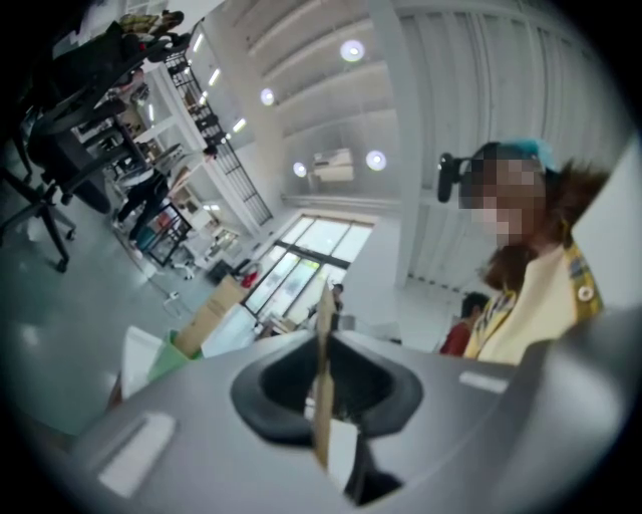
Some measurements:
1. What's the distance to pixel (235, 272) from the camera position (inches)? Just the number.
165.7
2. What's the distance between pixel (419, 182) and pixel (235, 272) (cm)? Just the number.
481.5
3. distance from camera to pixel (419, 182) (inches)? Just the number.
48.8
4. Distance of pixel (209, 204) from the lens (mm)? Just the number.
5485
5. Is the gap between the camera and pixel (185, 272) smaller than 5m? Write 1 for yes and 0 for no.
1
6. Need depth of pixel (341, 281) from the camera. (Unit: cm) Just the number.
328.5
